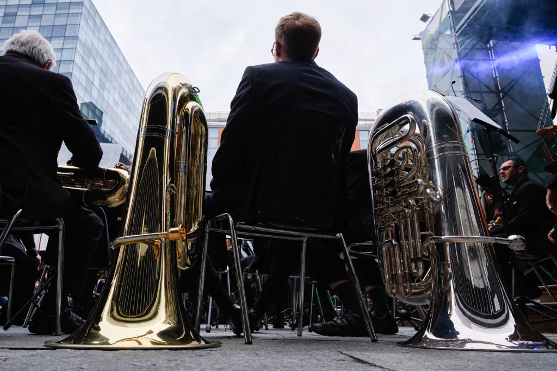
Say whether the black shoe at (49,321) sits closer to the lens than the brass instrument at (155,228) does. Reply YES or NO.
NO
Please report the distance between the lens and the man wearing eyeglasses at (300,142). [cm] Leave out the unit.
214
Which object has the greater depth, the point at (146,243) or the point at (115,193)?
point at (115,193)
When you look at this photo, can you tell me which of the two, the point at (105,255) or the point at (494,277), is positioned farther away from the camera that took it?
point at (105,255)
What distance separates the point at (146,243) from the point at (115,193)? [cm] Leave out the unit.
110
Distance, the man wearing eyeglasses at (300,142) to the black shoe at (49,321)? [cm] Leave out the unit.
140
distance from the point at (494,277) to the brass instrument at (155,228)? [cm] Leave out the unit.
114
